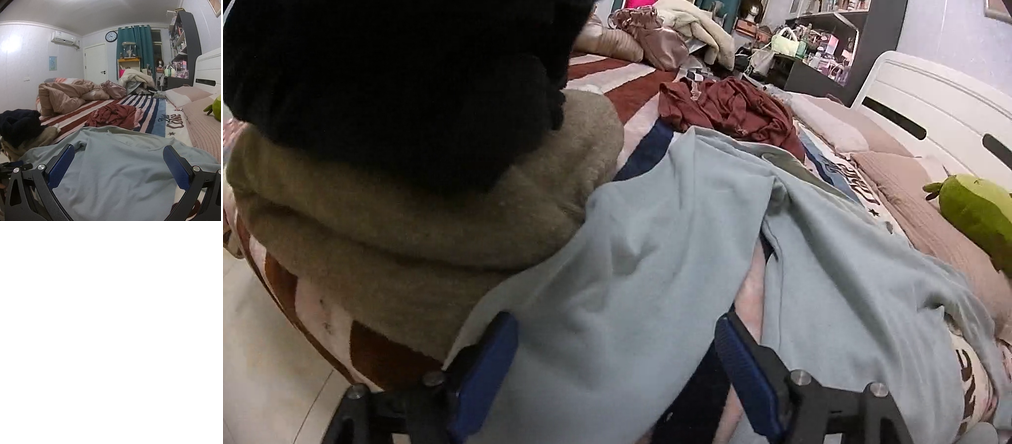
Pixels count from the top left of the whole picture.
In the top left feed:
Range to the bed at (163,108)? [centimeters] 79.9 centimeters.
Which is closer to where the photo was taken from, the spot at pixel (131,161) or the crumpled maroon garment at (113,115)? The spot at pixel (131,161).
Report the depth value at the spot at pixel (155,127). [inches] 20.3 inches.
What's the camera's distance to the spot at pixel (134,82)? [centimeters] 190.3 centimeters.
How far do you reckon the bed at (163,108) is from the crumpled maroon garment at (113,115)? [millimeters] 482 millimeters.
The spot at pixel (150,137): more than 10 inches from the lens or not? Yep.
